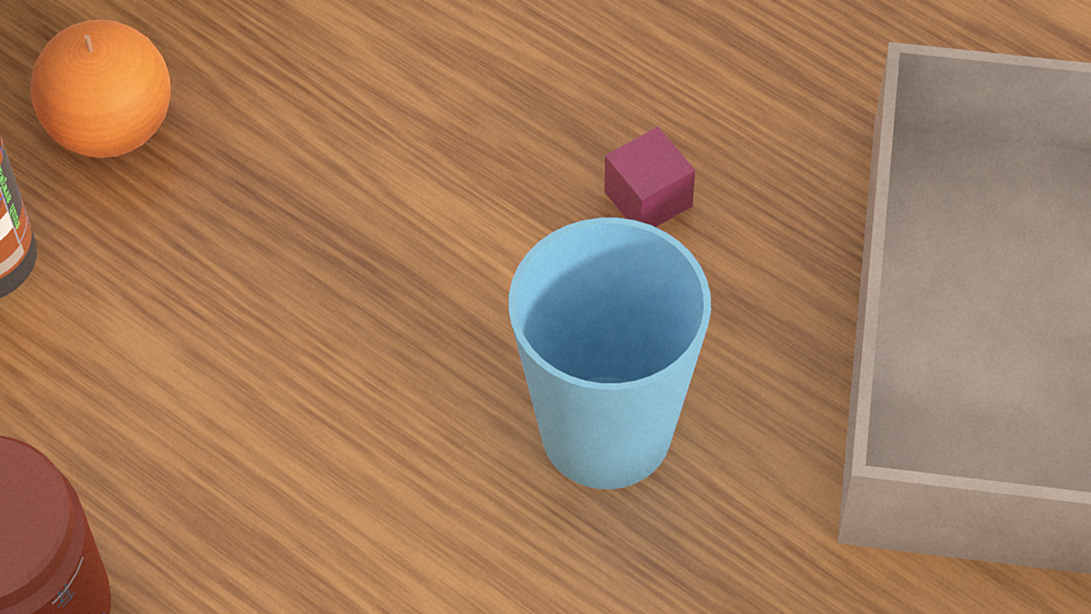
Prompt: What's the z-distance of the cup at (609, 333) from the camera, in cm? Just the number.
Response: 112

Prompt: Say which is nearer to the lens: the cube at (649, 179) or the point at (2, 554).
Response: point at (2, 554)

Prompt: how far is the cube at (649, 179) from the cup at (609, 333) in real life
Answer in cm. Just the number.
Response: 9

Prompt: Less than 52 cm from the camera: is that where the point at (692, 270) is?
Response: no

Prompt: Find the real distance, not the image one, between the point at (2, 554) and the point at (555, 241). Answer in cm. Just the number.
Response: 26

